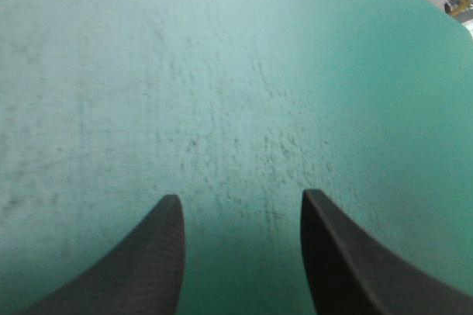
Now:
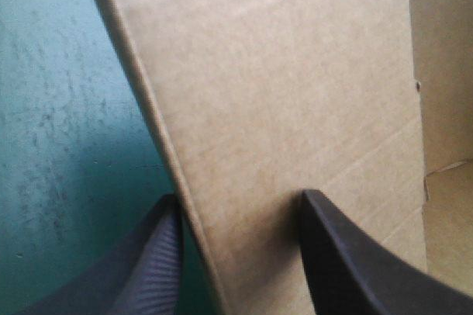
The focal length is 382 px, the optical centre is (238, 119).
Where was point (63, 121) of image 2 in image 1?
[205, 150]
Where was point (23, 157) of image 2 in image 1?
[172, 180]
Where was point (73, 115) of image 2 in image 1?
[213, 145]
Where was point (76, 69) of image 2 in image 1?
[217, 101]
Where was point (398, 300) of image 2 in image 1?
on the gripper
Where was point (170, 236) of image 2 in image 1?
on the gripper
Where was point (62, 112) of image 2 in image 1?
[204, 140]
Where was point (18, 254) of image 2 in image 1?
hidden
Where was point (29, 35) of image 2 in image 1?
[182, 58]
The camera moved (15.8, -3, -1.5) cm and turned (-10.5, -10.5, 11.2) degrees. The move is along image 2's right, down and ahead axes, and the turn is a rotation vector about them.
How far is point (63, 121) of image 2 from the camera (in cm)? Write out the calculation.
Match in image 1: (205, 150)
Lens distortion: small
With the camera's turn undone = (205, 150) rotated by (10.5, 10.5, -11.2) degrees = (275, 79)
Shift in x = 275 - 63 = 212 px
Pixels from centre = 275 - 238 = 37 px
Depth = (focal length · move right - pixels from centre · move ahead) / shift = (382 · 15.8 - 37 · (-1.5)) / 212 = (6035.6 - (-55.5)) / 212 = 6091.1 / 212 = 28.7 cm
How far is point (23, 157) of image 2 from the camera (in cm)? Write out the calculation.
Match in image 1: (172, 180)
Lens distortion: small
With the camera's turn undone = (172, 180) rotated by (10.5, 10.5, -11.2) degrees = (249, 114)
Shift in x = 249 - 23 = 226 px
Pixels from centre = 249 - 238 = 11 px
Depth = (focal length · move right - pixels from centre · move ahead) / shift = (382 · 15.8 - 11 · (-1.5)) / 226 = (6035.6 - (-16.5)) / 226 = 6052.1 / 226 = 26.8 cm
